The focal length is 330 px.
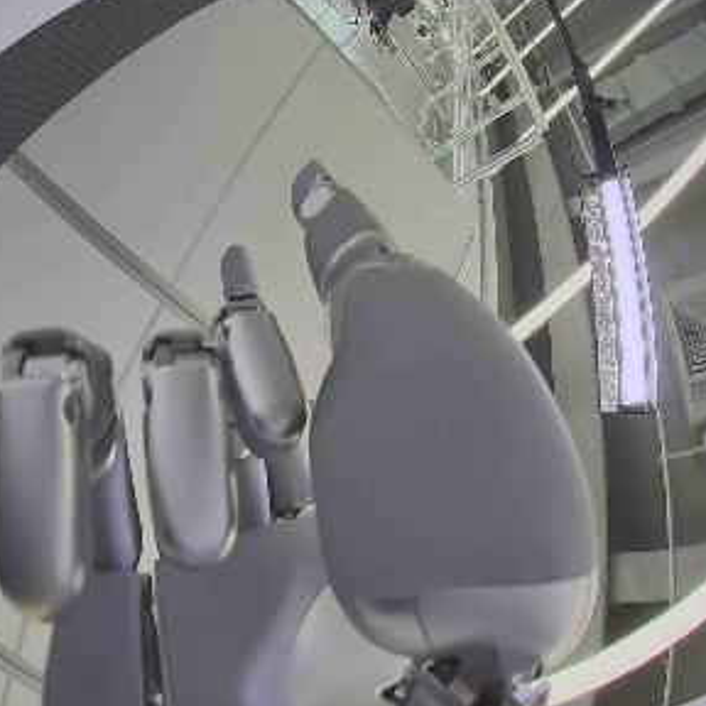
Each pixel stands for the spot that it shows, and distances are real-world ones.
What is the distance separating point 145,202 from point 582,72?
1016 mm

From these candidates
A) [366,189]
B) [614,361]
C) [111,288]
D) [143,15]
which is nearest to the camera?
[143,15]

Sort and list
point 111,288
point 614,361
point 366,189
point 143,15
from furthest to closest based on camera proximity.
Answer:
point 366,189 > point 111,288 > point 614,361 > point 143,15

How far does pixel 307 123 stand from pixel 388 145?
280 millimetres

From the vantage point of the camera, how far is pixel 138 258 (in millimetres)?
706

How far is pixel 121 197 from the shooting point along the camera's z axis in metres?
0.651

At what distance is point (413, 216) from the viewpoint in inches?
42.79

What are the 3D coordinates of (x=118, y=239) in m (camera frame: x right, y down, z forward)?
(-0.579, -0.220, 0.669)

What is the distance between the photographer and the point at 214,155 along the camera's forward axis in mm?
750

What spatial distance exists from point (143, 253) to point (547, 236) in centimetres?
233.1

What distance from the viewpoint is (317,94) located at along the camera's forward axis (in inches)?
33.04

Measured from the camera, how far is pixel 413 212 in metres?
1.082

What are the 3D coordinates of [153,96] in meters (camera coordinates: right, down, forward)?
(-0.499, -0.515, 0.632)

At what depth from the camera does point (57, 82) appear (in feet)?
0.592

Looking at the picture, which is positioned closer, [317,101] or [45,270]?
[45,270]

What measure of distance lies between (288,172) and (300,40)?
1.093 feet

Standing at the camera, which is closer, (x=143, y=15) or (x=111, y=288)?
(x=143, y=15)

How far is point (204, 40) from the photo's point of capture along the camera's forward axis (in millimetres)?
655

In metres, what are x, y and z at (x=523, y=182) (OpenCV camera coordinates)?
(1.343, -1.026, 2.248)

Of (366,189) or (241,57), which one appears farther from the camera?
(366,189)

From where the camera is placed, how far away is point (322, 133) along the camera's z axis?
0.876 meters

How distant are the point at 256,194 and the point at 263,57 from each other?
1.059 feet

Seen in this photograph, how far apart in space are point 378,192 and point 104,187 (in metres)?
0.799
